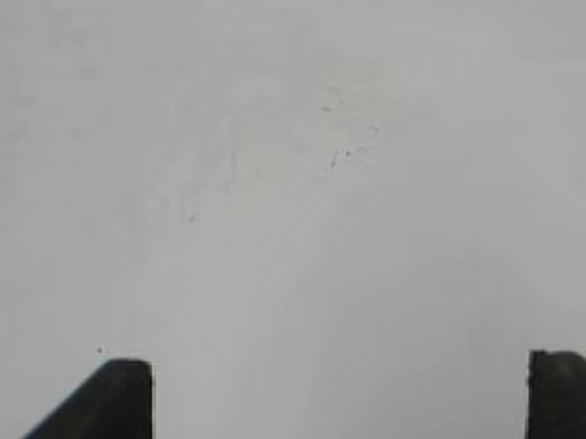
the spot at pixel <577, 97> distance to camera - 0.483 meters
the spot at pixel <449, 121> distance from viewpoint - 0.475 meters
measured depth of the spot at pixel <191, 228> - 0.439 meters
Euclidean the spot at pixel <577, 97>–the spot at pixel <522, 376> - 0.176 meters
estimated depth of the spot at pixel <67, 110> - 0.489 meters
nearer of the spot at pixel <162, 163> and the spot at pixel <522, 376> - The spot at pixel <522, 376>
the spot at pixel <258, 108> depth from viewpoint - 0.487 meters
